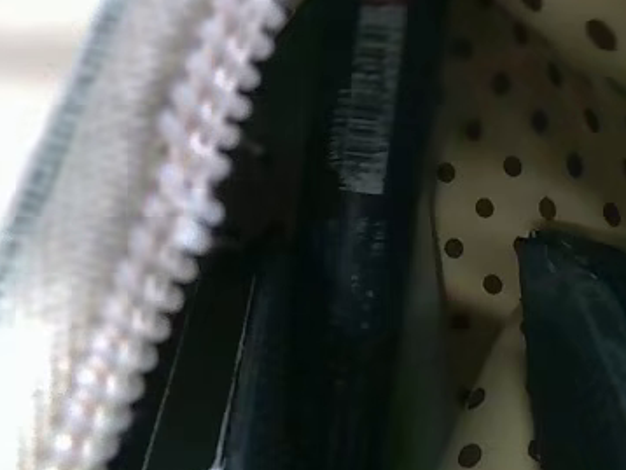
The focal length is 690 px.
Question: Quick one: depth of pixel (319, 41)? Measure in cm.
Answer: Around 9.2 cm.

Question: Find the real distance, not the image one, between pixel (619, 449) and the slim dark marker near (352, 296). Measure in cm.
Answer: About 4.0 cm.

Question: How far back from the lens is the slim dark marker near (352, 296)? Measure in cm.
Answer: It's about 9.4 cm away.

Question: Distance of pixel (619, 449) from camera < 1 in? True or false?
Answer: False

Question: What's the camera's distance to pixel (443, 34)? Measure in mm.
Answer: It's 94 mm away.

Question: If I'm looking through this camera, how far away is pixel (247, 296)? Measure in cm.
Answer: Estimated at 7.1 cm.

